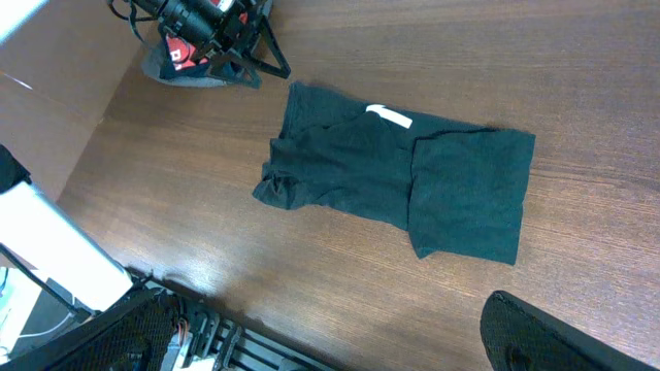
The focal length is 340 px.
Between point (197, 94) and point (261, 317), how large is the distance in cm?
54.5

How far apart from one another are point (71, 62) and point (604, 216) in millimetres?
1147

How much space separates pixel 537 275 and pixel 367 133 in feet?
0.990

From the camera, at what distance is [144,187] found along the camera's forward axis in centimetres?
74.6

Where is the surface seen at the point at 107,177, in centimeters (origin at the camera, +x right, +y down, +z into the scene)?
(-53.7, -1.6, 81.4)

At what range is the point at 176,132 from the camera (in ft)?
2.535

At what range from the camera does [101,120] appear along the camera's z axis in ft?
3.037

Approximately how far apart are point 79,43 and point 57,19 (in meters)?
0.066

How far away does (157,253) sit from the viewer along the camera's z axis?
66.1 cm

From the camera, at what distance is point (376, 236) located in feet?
1.649

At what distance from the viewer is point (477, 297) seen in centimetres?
42.3

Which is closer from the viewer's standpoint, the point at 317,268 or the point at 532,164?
the point at 532,164

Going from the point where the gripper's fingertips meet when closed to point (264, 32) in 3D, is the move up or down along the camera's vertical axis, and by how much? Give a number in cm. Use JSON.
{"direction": "up", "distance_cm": 21.8}

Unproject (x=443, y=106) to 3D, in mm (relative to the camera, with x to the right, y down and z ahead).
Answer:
(188, -125, 537)

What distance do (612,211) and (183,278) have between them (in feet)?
2.167

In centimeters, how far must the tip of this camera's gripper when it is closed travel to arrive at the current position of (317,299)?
43.1

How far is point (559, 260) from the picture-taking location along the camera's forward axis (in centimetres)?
40.3

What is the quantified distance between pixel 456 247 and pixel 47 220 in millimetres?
467

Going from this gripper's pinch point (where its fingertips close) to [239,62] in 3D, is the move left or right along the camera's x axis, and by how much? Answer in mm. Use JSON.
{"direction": "left", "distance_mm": 102}

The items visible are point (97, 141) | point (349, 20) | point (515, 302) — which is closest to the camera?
point (515, 302)

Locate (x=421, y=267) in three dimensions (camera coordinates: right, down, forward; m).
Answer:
(0.131, 0.115, 0.463)

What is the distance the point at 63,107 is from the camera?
851 millimetres

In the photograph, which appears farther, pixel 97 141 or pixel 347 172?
pixel 97 141

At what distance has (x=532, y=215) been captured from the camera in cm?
43.2

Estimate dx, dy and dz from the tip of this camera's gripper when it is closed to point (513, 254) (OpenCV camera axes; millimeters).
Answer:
(229, 51, 314)

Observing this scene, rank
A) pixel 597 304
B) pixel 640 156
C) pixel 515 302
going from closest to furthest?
pixel 515 302 < pixel 597 304 < pixel 640 156

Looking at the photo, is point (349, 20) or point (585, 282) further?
point (349, 20)
